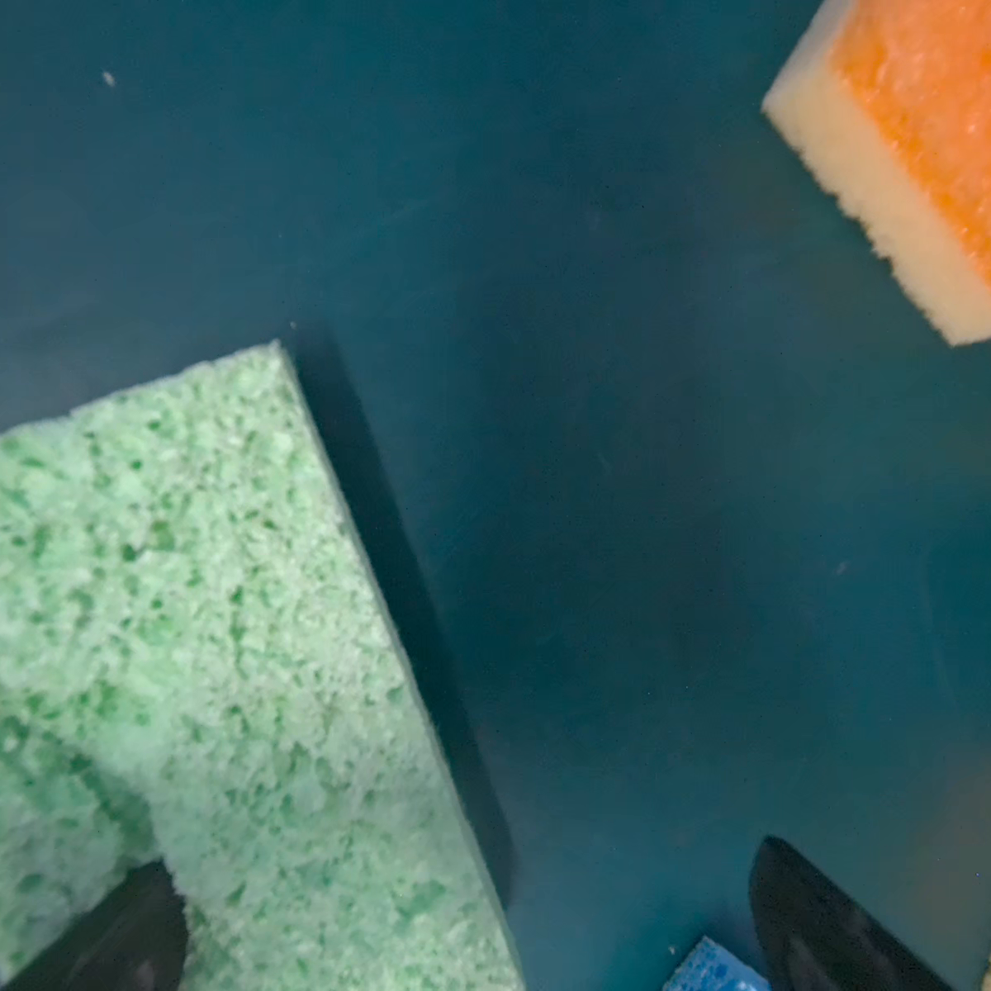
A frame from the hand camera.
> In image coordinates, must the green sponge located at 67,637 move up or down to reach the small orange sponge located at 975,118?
Up.
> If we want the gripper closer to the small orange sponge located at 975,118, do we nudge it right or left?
Right.
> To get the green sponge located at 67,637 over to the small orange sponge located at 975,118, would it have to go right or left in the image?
Right.
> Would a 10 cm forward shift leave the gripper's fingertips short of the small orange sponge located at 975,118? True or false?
False.
